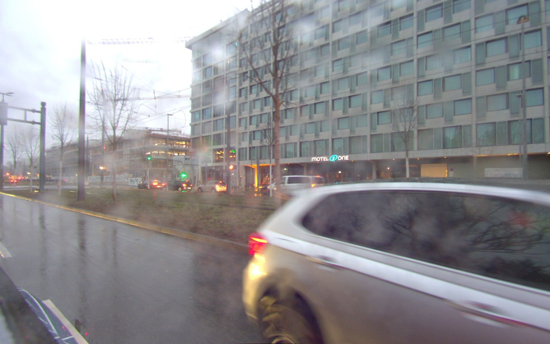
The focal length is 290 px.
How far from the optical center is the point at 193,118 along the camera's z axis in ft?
229

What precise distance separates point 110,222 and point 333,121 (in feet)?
119

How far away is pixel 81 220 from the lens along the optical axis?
9921mm

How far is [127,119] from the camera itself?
46.8ft

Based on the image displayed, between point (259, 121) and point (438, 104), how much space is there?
28.5 m

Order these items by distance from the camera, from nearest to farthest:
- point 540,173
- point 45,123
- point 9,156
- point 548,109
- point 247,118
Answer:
point 45,123 → point 548,109 → point 540,173 → point 9,156 → point 247,118

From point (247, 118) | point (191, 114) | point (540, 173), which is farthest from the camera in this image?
point (191, 114)

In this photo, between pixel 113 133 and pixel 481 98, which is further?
pixel 481 98

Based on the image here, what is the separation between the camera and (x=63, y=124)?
20456 millimetres

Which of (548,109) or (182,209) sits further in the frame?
(548,109)

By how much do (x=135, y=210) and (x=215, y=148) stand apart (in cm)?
5172

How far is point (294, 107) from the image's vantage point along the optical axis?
7.78m

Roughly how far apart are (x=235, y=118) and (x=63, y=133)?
132 feet

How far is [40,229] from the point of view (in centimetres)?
849

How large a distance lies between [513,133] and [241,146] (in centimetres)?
3967

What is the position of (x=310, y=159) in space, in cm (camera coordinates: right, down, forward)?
(605, -166, 4391)

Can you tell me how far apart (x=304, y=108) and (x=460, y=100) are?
32.3 meters

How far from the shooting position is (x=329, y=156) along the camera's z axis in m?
41.6

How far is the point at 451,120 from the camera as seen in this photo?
105 feet

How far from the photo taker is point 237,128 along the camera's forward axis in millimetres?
55194

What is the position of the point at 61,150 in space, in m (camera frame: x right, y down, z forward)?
(-14.85, -1.44, 20.24)

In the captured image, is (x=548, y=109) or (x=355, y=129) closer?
(x=548, y=109)

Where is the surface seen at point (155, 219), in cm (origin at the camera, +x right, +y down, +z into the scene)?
(-359, 147, 889)
